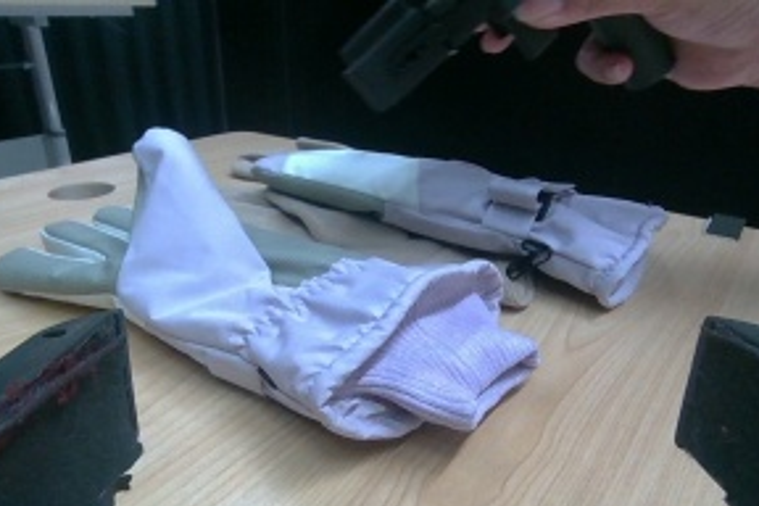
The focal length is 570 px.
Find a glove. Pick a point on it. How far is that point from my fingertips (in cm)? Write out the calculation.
Where the fingertips would meet: at (402, 354), depth ≈ 11.4 cm
Glove: at (573, 235), depth ≈ 28.7 cm
Ahead = object depth − fingertip depth = 28.7 − 11.4 = 17.3 cm
Right of the fingertips ≈ 10.1 cm
Down from the fingertips ≈ -4.8 cm
Total distance = √(ahead² + right² + down²) = √(17.3² + 10.1² + (-4.8)²) = 20.6 cm
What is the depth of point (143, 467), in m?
0.186
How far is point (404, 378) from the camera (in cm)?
18.3
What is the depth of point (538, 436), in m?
0.202
